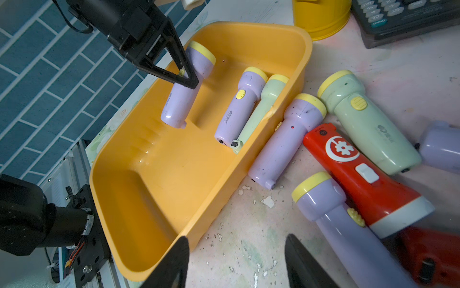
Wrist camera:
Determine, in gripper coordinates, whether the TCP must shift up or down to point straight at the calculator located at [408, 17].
Up
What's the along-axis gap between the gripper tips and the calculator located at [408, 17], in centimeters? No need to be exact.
20 cm
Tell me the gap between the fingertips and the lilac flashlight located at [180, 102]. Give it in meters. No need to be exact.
0.21 m
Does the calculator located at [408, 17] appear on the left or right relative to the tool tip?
Right
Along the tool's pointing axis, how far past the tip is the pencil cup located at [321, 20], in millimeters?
257 mm
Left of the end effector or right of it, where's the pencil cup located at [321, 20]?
Right
